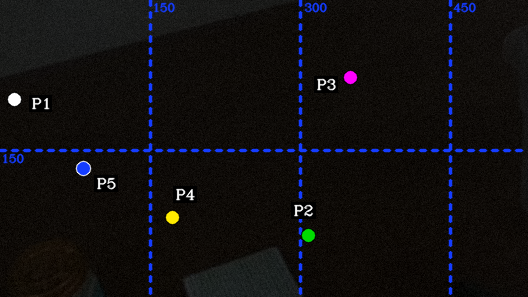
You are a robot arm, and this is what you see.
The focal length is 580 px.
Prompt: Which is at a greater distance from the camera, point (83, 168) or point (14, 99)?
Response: Point (14, 99).

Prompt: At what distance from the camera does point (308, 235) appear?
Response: Around 0.345 metres.

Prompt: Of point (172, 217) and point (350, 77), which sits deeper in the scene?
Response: Point (350, 77).

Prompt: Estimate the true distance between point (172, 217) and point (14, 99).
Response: Around 0.268 metres.

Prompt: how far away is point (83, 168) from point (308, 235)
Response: Around 0.187 metres.

